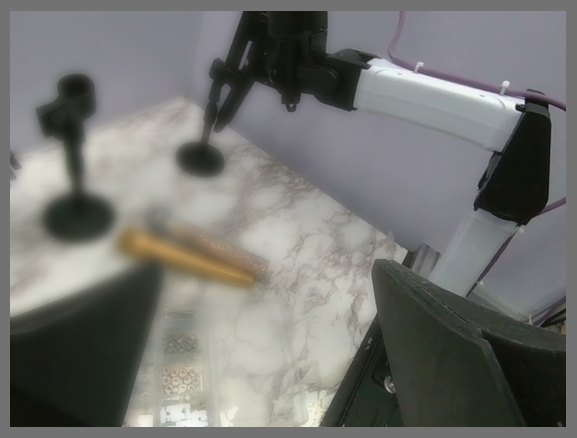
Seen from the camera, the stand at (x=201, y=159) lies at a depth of 32.4 inches.
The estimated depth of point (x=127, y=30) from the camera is 28.8 inches.
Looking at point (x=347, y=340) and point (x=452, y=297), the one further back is point (x=347, y=340).
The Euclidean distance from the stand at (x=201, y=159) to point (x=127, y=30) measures 11.5 inches.
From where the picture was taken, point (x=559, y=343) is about 2.5 inches away.
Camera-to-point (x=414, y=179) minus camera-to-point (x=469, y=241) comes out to 14.0 inches.
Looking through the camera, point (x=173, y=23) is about 32.2 inches away.
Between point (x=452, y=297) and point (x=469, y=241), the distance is 16.5 inches.
